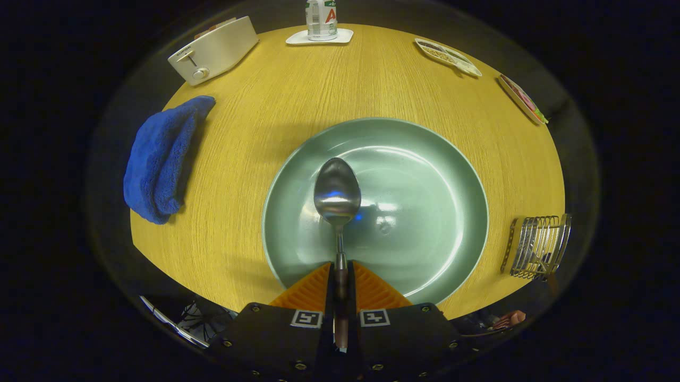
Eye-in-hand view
Distance from camera to the green plate at (425, 159): does it exceed 30 cm?
No.

How far does the camera sit from point (407, 186)?
~14.7 cm.

Distance of point (305, 262) from the lens?
~13.1 cm.

What's the distance from my viewpoint to point (345, 129)?
~13.0 cm.

Camera-wise, point (319, 70) or point (341, 239), which is closer?
Point (341, 239).

Which is nearer in depth, point (472, 252) or point (376, 83)?
Point (472, 252).

